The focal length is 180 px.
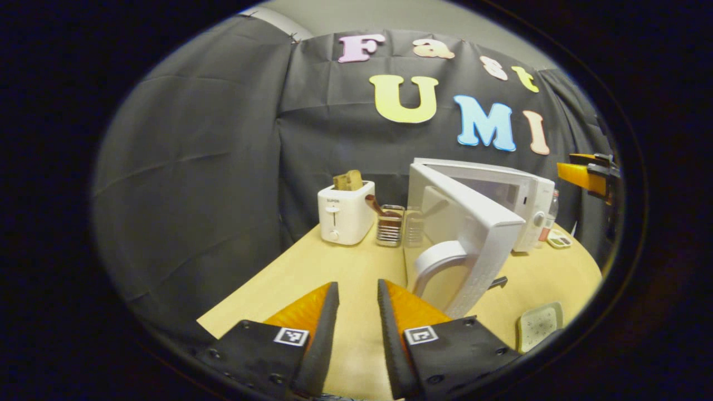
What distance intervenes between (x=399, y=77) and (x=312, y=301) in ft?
3.42

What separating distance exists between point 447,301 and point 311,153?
866mm

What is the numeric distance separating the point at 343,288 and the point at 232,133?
2.392 ft

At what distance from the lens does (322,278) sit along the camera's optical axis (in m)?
0.37

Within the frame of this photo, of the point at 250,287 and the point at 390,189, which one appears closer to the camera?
the point at 250,287

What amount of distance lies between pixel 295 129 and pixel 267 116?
0.561 ft

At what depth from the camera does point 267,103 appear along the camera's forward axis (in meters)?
0.66

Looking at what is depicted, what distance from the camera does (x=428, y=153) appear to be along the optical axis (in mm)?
783

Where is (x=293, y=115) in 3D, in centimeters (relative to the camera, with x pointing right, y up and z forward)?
(-31.7, 51.9, 76.9)

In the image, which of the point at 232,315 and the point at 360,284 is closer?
the point at 232,315

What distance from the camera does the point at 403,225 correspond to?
0.53 m

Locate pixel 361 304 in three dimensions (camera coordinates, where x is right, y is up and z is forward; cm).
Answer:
(1.1, -22.2, 29.3)

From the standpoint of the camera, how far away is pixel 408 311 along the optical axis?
0.278ft

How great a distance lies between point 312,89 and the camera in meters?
0.74

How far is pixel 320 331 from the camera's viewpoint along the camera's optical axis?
0.244 ft

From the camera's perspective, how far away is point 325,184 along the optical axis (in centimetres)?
87.8
